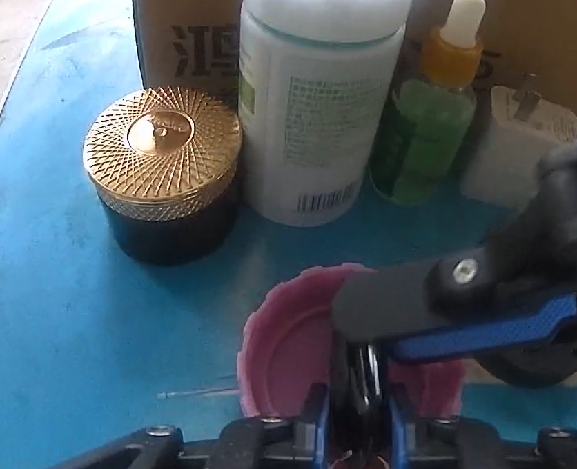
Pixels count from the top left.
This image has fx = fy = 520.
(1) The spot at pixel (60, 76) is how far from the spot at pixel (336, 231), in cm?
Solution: 17.1cm
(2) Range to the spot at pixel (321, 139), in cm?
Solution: 16.2cm
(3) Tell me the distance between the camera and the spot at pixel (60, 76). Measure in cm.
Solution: 24.7cm
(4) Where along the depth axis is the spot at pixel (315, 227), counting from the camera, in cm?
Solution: 20.0cm
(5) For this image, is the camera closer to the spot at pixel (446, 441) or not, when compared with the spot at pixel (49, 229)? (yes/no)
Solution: yes
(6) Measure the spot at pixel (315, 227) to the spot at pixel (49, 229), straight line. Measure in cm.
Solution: 10.7cm
